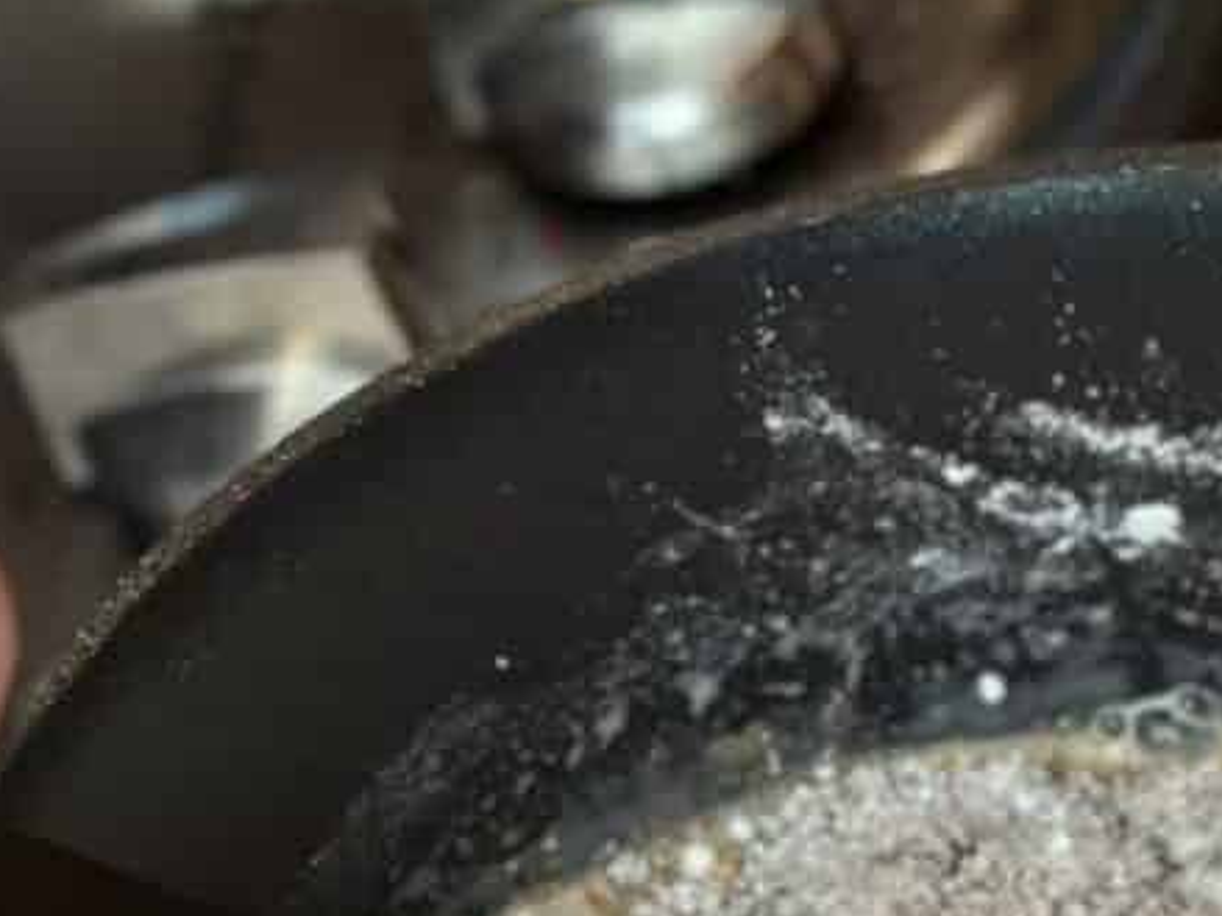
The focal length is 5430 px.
> I want to know how far the stove knob @ x=627, y=6 is from the camera. Use millimeters.
554 mm
